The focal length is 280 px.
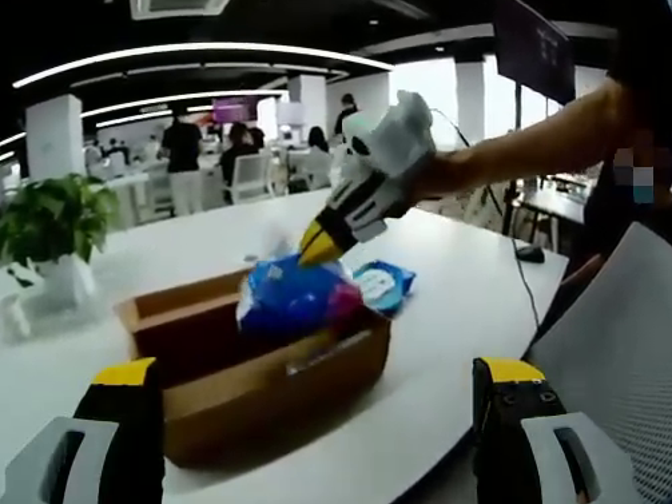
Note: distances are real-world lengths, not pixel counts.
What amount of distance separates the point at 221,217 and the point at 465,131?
192.35 inches

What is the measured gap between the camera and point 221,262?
2.213ft

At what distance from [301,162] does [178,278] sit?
343.7cm

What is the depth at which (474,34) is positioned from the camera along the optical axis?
2962 millimetres

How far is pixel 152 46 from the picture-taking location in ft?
8.020

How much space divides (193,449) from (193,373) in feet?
0.466

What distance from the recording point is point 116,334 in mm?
384

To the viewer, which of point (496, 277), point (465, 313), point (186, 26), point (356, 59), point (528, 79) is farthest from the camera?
point (356, 59)

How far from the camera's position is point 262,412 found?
0.797ft

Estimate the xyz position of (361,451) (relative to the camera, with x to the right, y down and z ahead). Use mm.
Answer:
(31, 215, 249)

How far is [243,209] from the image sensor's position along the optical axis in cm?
114.8

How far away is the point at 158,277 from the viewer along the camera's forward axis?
59.1cm

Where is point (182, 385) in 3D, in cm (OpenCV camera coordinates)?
(-20.5, 18.5, 31.2)

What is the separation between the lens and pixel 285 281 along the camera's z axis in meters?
0.284

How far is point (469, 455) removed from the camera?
0.225 meters

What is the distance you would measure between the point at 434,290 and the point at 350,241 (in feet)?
1.109

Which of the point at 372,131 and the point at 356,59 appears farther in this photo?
the point at 356,59

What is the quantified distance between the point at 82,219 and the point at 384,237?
0.796m

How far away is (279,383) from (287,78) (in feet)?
24.130

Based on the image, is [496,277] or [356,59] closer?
[496,277]

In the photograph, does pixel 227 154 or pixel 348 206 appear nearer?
pixel 348 206

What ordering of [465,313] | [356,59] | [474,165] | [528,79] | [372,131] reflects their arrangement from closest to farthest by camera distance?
[372,131] → [474,165] → [465,313] → [528,79] → [356,59]

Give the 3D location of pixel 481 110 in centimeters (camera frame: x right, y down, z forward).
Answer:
(264.0, -246.3, 409.6)
